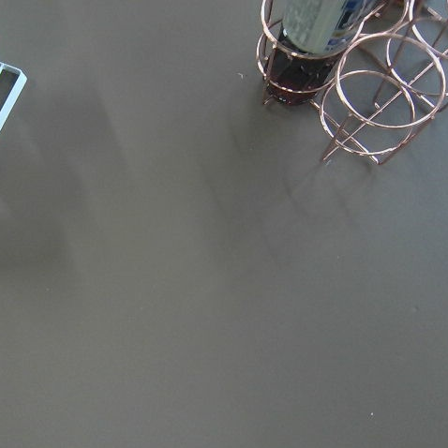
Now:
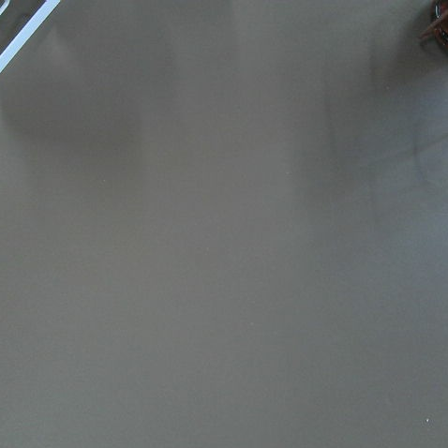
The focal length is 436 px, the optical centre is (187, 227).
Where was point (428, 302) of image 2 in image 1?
[338, 310]
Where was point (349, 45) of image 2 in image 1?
[211, 126]
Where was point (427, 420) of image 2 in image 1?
[371, 413]
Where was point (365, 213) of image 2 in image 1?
[262, 252]
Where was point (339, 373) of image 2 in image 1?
[281, 393]
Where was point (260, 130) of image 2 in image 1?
[159, 213]
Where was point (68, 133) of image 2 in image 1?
[12, 260]
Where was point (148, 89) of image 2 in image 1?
[65, 208]
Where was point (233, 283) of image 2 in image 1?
[172, 342]
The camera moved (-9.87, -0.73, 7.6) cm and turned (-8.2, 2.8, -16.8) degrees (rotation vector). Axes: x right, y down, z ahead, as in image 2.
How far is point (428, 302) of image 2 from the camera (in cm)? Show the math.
Same point in image 1: (338, 310)
Lens distortion: small
Without the rotation = (338, 310) rotated by (8.2, -2.8, 16.8) degrees = (291, 282)
Disparity in x = 291 - 428 = -137 px
Pixels from centre = 291 - 187 = 104 px
Depth = (focal length * move right - pixels from centre * move ahead) / disparity = (436 * (-9.87) - 104 * 7.6) / (-137) = (-4303.32 - 790.4) / (-137) = -5093.72 / (-137) = 37.2 cm
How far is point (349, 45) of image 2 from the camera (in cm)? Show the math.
Same point in image 1: (211, 126)
Lens distortion: small
Without the rotation = (211, 126) rotated by (8.2, -2.8, 16.8) degrees = (229, 68)
Disparity in x = 229 - 349 = -120 px
Pixels from centre = 229 - 187 = 42 px
Depth = (focal length * move right - pixels from centre * move ahead) / disparity = (436 * (-9.87) - 42 * 7.6) / (-120) = (-4303.32 - 319.2) / (-120) = -4622.52 / (-120) = 38.5 cm
